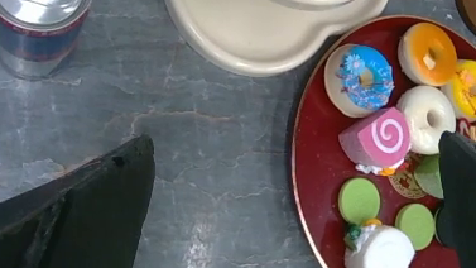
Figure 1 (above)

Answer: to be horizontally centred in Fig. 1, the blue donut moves left.
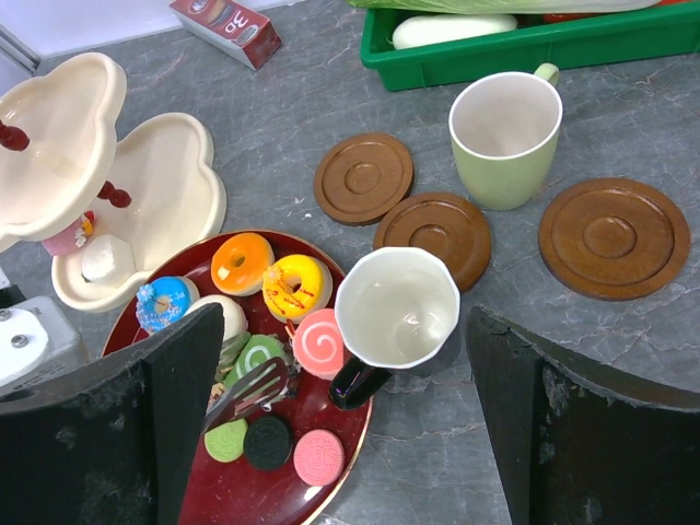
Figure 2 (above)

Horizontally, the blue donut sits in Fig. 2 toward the left.
